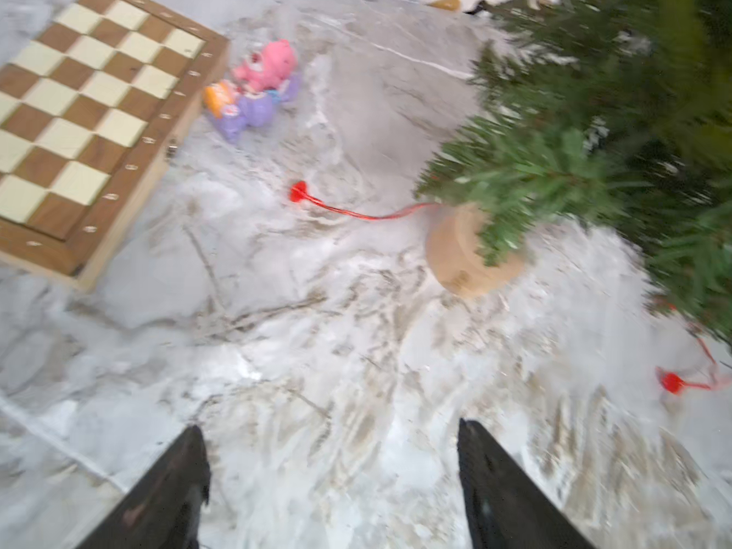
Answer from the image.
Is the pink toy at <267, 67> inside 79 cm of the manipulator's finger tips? Yes
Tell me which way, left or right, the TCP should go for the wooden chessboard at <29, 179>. Left, as far as I can tell.
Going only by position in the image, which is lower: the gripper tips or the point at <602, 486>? In the image, the point at <602, 486> appears lower than the gripper tips.
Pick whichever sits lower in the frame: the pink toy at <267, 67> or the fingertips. The fingertips are lower in the frame.
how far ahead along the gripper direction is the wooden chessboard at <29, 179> Close to 16.8 cm.
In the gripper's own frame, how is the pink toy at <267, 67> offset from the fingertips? The gripper should go 6.6 cm to the left, 6.0 cm up and 31.9 cm forward.
